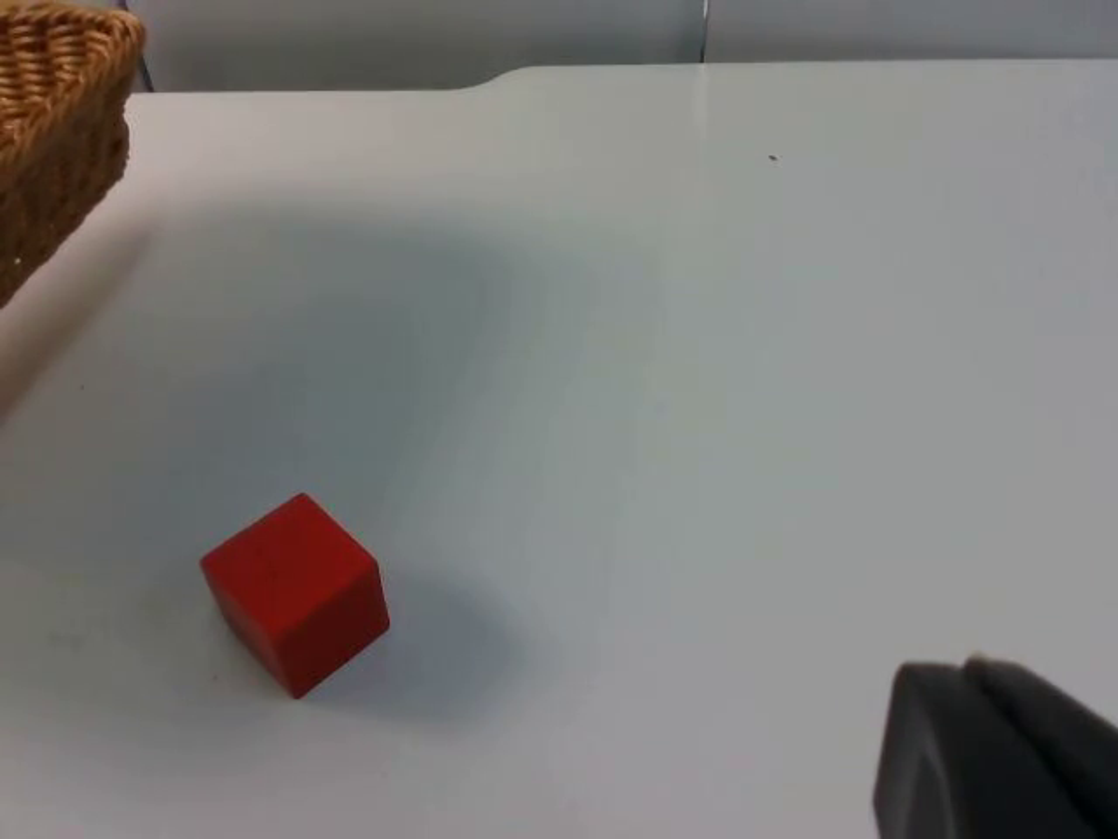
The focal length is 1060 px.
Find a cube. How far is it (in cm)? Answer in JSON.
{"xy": [296, 593], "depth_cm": 41.3}
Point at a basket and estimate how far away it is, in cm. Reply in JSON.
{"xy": [53, 121], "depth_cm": 47.1}
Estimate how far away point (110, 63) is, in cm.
50.7
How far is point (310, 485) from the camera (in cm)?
51.4
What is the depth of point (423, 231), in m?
0.641
